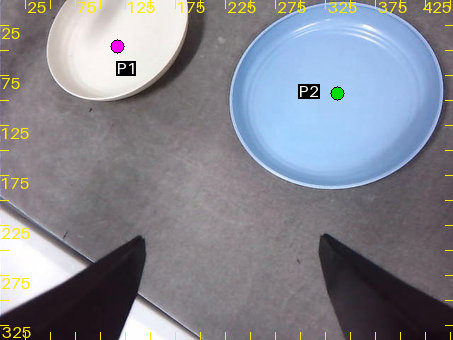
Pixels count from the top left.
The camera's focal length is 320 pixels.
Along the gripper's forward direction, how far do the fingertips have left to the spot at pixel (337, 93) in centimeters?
24.0 centimeters
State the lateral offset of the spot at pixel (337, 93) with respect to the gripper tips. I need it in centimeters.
right 11.1 centimeters
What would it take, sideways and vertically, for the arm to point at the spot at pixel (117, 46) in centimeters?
left 15.4 centimeters and up 7.0 centimeters
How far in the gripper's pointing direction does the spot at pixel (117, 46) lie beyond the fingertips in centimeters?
35.7 centimeters
